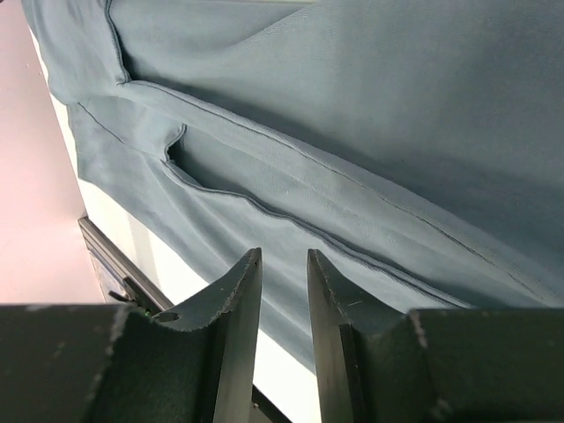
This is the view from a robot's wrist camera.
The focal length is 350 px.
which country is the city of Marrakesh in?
Morocco

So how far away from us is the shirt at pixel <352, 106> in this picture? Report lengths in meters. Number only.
0.168

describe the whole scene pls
A grey-blue cloth with folds and seams fills most of the view, lying on a white surface. Two dark gripper fingers come in from the bottom edge. On the left there's a pinkish area and a dark bar running diagonally.

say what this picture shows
A black two-finger gripper is over a crumpled grey-blue piece of fabric that looks like a garment, lying on a white surface.

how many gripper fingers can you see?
Two

